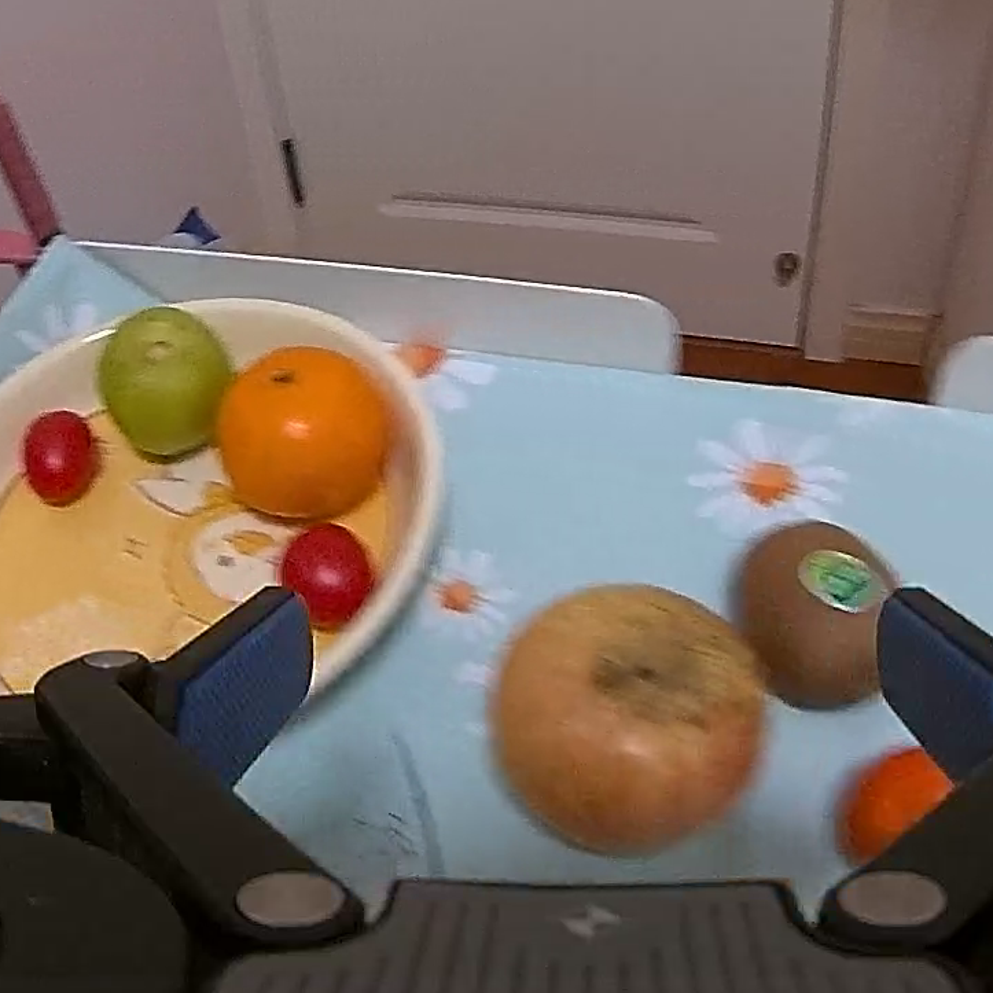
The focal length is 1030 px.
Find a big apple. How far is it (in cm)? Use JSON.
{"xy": [626, 716], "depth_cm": 23.2}
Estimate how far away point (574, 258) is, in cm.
151.0
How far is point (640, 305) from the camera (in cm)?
38.8
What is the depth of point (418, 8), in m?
1.28
